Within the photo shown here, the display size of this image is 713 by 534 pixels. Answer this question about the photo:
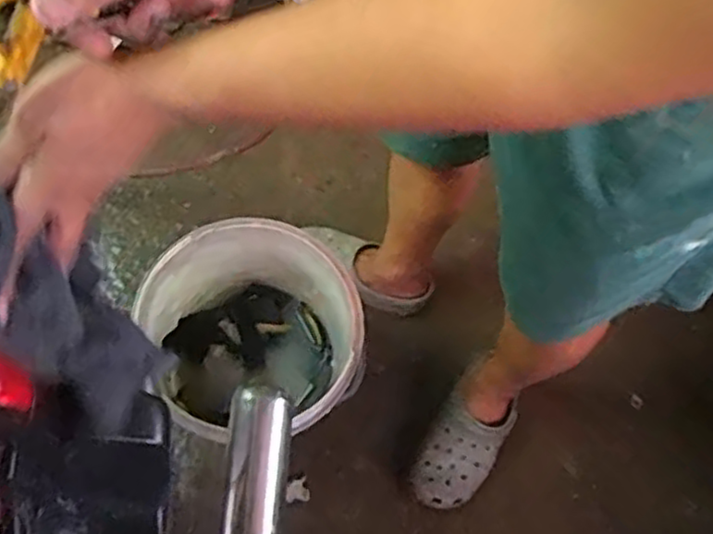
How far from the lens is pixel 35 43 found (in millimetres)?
370

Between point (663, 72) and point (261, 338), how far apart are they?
3.110 ft

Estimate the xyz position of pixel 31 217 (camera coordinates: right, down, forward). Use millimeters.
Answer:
(-197, -30, 423)

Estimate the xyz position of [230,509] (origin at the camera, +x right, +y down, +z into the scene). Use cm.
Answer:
(-11.8, 22.7, 66.2)

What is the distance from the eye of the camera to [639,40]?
0.796ft

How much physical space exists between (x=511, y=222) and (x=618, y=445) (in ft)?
2.670

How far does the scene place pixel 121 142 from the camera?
1.392 ft

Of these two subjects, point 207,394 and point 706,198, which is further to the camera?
point 207,394

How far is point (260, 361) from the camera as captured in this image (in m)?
1.132

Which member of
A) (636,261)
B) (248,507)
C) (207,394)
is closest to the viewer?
(636,261)

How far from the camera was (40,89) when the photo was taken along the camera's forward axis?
0.404 metres

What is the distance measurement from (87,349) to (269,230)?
0.510 meters

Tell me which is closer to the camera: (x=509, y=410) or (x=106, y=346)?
(x=106, y=346)

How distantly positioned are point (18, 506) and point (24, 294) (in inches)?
7.72

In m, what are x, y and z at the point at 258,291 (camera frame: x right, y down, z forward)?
(-0.160, 0.040, 1.158)

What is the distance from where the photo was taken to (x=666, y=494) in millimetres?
1285

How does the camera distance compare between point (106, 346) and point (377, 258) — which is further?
point (377, 258)

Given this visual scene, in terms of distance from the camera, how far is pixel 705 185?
0.515 meters

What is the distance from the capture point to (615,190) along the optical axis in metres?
0.545

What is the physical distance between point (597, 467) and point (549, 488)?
97 mm

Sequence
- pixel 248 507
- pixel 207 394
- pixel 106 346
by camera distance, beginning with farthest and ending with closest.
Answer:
pixel 207 394 → pixel 248 507 → pixel 106 346

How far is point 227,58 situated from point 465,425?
2.893ft

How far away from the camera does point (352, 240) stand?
1.256 meters
